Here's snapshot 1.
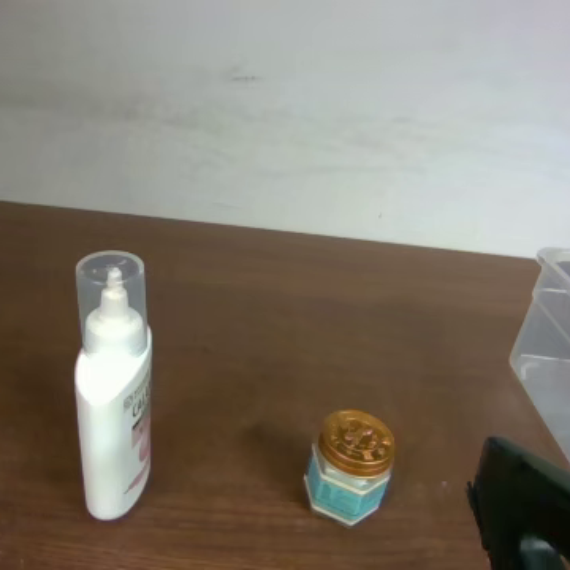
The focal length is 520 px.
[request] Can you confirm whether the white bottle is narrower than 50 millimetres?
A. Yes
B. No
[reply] A
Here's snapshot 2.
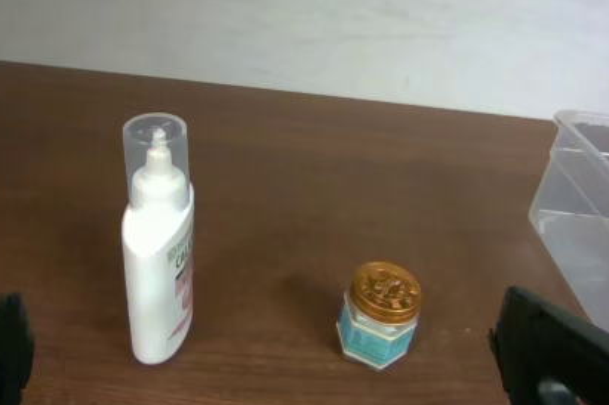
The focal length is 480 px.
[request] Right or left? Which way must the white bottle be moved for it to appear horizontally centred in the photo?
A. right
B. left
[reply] A
